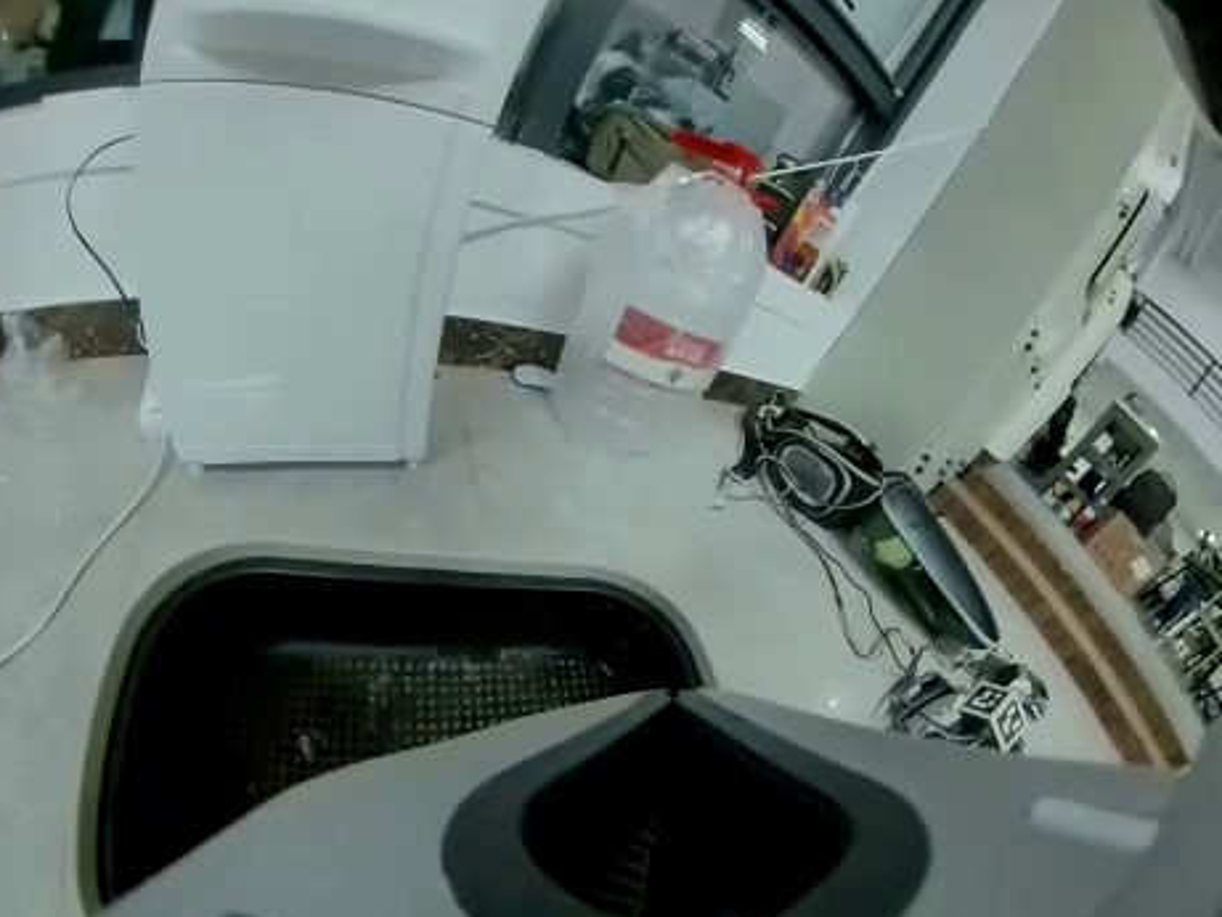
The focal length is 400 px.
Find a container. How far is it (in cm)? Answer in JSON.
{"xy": [679, 258], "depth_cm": 49.3}
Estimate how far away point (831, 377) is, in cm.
117.1
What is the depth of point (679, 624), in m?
0.223
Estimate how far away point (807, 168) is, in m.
0.666
